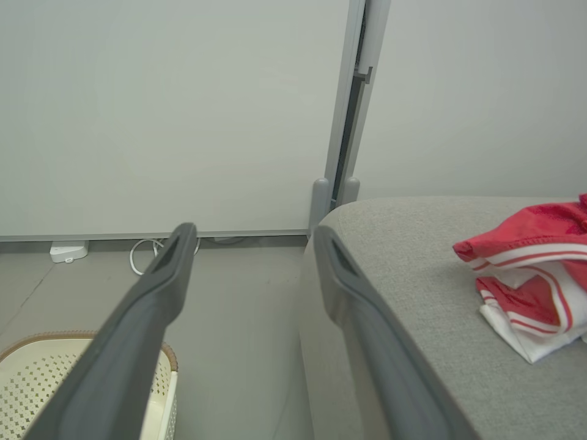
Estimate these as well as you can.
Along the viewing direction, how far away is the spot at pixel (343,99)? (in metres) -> 0.666 metres.
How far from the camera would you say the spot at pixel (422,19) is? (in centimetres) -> 59.7 centimetres.
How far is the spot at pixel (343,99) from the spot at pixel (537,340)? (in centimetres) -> 55.3 centimetres.
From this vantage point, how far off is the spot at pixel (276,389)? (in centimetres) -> 56.4 centimetres.
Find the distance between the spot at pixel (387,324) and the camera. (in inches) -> 3.0 inches.
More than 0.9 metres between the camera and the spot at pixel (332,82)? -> Nope.
